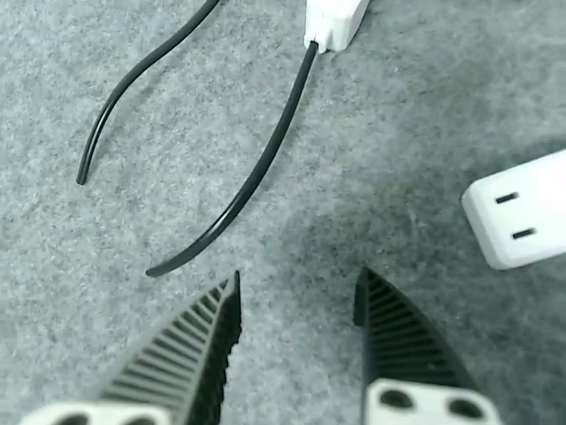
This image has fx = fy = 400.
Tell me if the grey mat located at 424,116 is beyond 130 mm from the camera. Yep
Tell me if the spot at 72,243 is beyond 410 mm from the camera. Nope
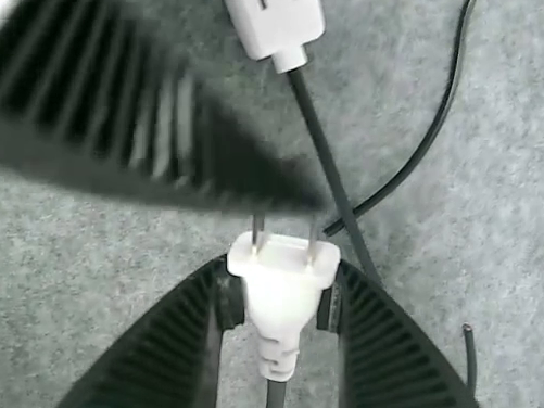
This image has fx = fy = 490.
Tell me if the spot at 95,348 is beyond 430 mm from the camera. Nope
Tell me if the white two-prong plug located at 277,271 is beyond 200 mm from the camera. Nope
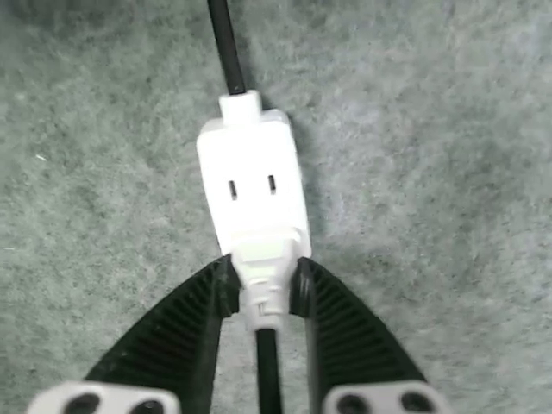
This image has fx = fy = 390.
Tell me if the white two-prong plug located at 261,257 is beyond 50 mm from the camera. Yep
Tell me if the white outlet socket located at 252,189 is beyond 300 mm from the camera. Nope
